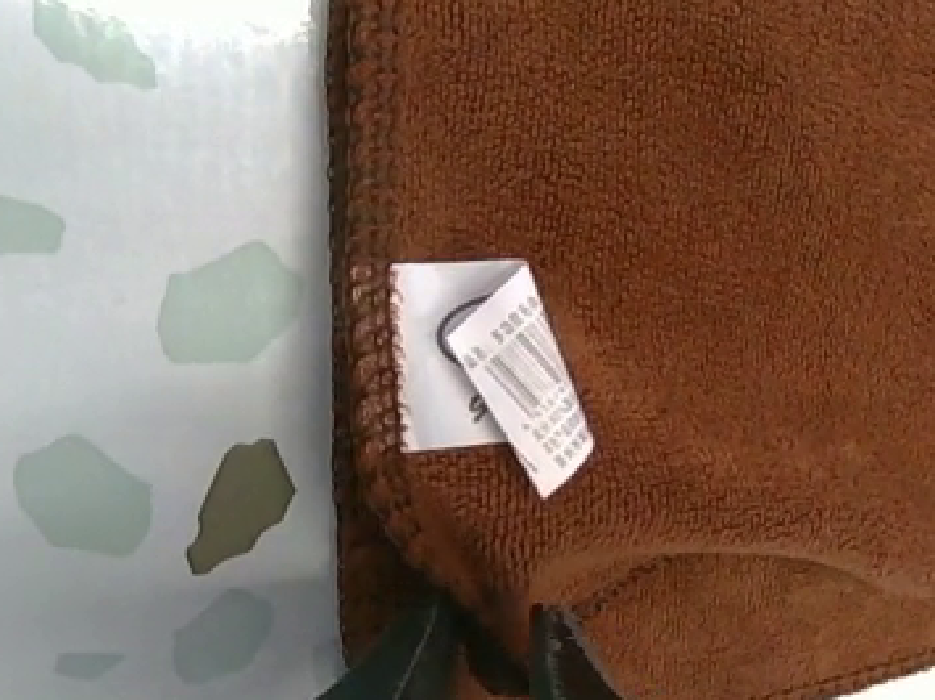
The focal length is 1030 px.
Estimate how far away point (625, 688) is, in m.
0.178
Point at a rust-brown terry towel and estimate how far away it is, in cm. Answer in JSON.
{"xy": [917, 153], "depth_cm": 17.1}
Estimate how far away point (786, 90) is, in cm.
15.5
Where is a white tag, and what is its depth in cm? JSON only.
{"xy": [504, 343], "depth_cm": 14.3}
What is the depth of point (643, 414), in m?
0.157
